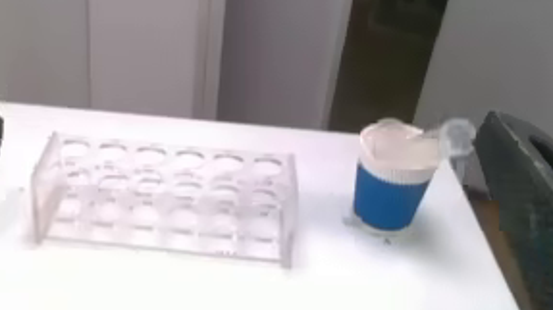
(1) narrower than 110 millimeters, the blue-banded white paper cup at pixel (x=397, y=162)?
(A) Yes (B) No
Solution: A
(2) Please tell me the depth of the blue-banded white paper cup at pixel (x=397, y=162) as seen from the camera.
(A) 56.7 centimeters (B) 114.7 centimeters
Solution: A
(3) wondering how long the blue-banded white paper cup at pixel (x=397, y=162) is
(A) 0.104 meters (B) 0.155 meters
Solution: A
